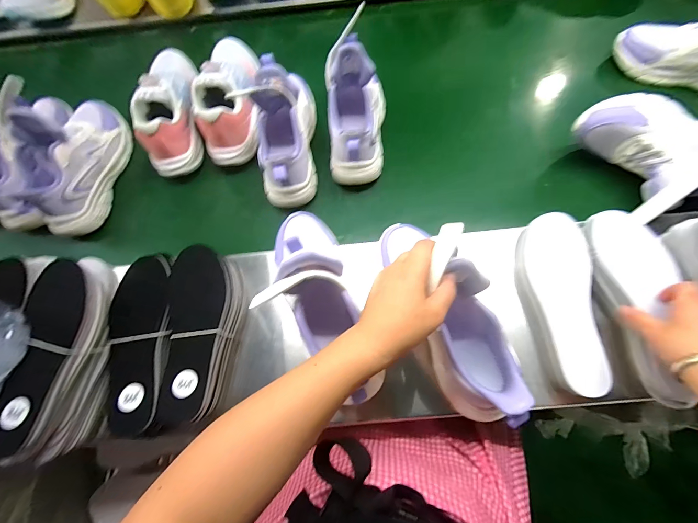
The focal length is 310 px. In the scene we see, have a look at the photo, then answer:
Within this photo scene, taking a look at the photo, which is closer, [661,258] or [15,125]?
[661,258]

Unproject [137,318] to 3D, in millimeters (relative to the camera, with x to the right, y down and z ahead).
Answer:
(-263, 71, 389)

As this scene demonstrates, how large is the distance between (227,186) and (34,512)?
0.813 m

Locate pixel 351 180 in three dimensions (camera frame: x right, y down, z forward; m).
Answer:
(0.005, -0.128, 0.494)

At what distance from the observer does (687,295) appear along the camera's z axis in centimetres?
31.8

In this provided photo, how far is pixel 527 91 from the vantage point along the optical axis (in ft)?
1.847

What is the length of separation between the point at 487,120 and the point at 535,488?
1.126 metres

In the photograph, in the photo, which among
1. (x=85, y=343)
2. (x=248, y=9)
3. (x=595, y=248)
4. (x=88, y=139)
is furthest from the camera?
(x=248, y=9)

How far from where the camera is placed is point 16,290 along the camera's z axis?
35.9cm

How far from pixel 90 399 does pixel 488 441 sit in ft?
1.706

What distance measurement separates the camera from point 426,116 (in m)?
0.557

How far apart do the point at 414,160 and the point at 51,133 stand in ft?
1.853

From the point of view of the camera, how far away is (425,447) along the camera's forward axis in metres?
0.393

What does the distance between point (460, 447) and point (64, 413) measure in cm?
47.7

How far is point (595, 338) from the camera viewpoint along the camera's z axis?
375 mm

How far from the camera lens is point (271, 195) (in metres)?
0.499

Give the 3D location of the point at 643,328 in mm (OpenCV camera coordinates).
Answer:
(317, 72, 337)

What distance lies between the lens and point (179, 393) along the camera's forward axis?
0.348 m

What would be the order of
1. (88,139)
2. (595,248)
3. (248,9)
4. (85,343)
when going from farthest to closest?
(248,9)
(88,139)
(595,248)
(85,343)

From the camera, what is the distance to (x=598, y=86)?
57.5 centimetres

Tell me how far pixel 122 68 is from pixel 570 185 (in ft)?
3.081

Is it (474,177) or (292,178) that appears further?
(474,177)

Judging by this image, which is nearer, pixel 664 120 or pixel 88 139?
pixel 664 120
